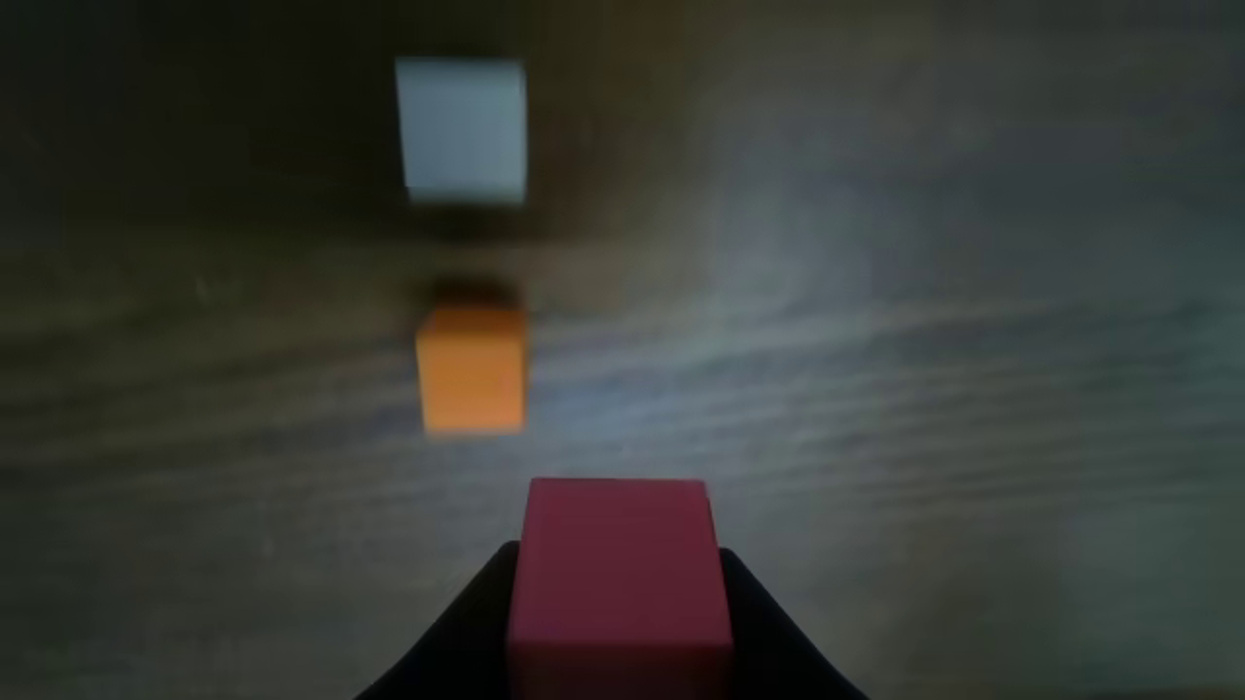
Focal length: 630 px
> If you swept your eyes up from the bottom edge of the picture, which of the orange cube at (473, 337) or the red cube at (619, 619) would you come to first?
the red cube
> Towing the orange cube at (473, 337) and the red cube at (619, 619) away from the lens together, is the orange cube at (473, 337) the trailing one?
no
